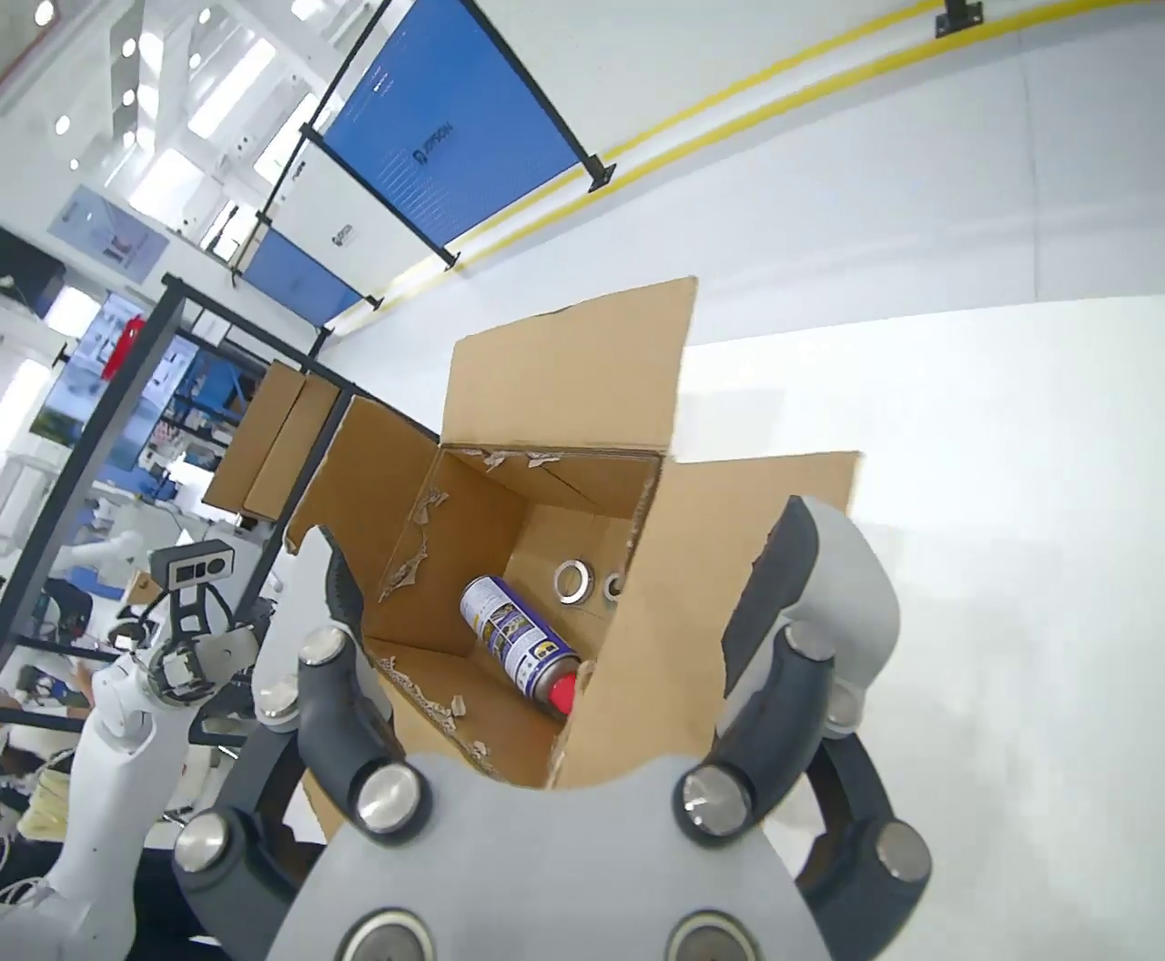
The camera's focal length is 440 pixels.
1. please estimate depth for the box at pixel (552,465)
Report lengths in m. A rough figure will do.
0.40
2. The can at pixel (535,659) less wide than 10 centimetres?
yes
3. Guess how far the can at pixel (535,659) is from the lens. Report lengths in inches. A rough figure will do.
16
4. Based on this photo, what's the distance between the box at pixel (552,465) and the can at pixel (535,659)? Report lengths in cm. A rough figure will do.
18
